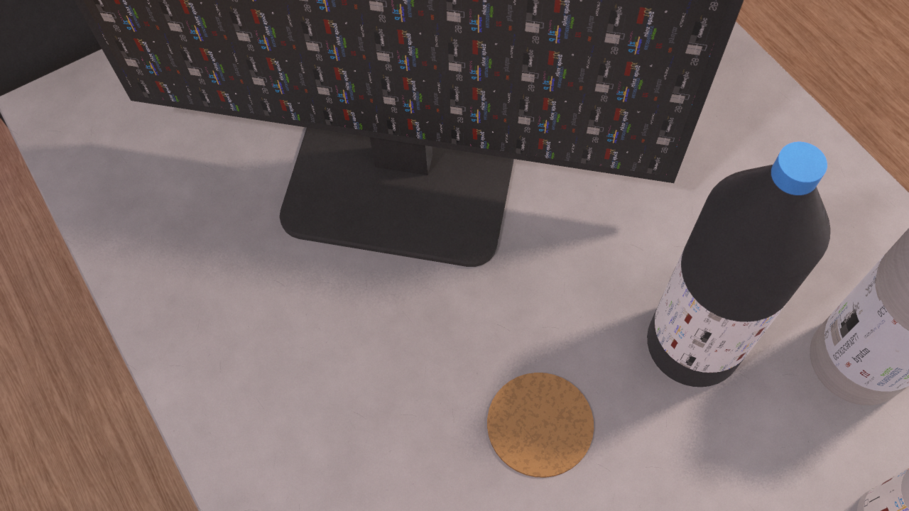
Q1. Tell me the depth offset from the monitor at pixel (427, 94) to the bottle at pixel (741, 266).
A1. around -6.3 in

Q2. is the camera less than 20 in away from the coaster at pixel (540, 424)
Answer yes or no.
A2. no

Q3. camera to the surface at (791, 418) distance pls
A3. around 32.0 in

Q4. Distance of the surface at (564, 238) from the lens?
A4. around 35.4 in

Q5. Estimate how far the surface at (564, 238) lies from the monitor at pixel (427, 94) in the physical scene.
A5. around 8.4 in

